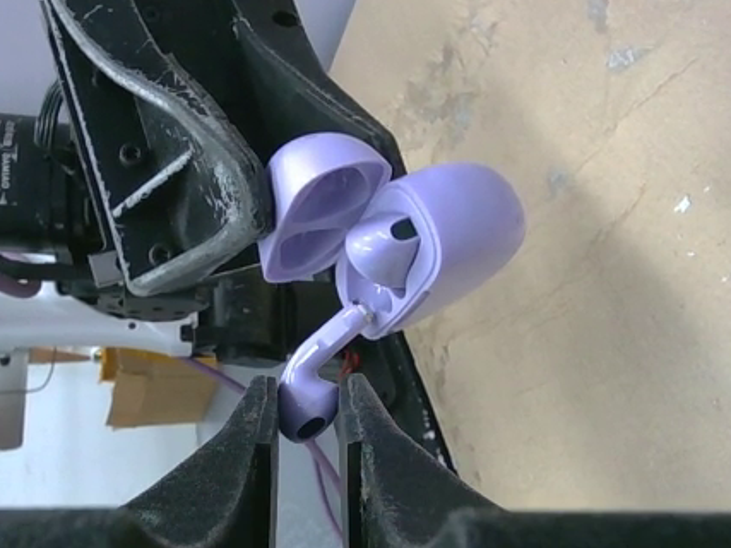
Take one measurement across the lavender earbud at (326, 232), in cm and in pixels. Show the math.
True size ≈ 4.1 cm
Opposite edges: (270, 170), (409, 322)
Apparent size = √((409 − 270)² + (322 − 170)²) = 206 px
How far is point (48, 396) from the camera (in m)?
2.48
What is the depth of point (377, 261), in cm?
12.3
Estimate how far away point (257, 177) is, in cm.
12.6
